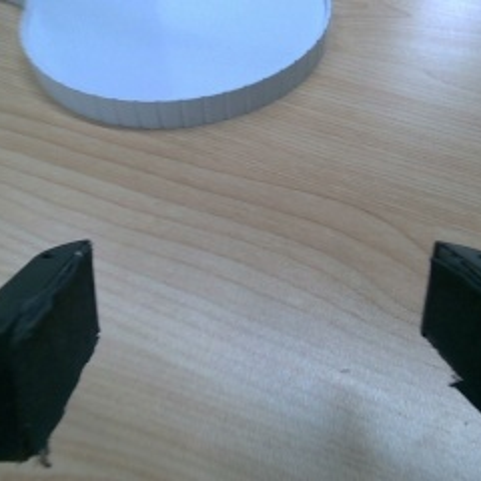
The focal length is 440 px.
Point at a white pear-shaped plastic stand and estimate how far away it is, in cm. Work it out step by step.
Location: (149, 65)
Edge pixels: (33, 64), (315, 64)
Size in the image = 315 - 33 = 282 px
Actual size ≈ 14.1 cm
Distance from the camera = focal length · actual size / size in the image = 440 · 14.1 / 282 = 22.0 cm
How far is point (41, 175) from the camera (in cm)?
19.2
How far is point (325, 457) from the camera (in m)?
0.13
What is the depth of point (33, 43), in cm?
22.6
